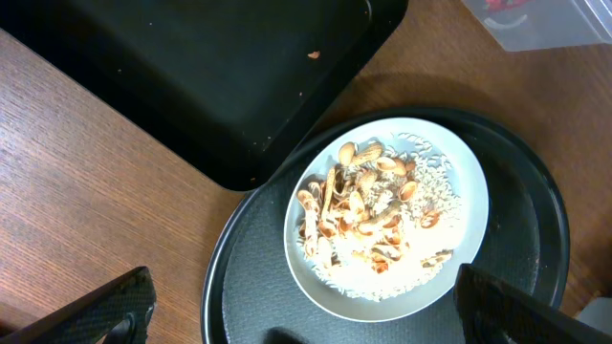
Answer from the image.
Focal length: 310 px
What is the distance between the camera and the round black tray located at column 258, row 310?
0.282 m
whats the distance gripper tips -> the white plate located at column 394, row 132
0.192 m
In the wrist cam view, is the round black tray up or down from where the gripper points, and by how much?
Down by 0.165 m
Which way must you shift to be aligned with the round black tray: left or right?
Left
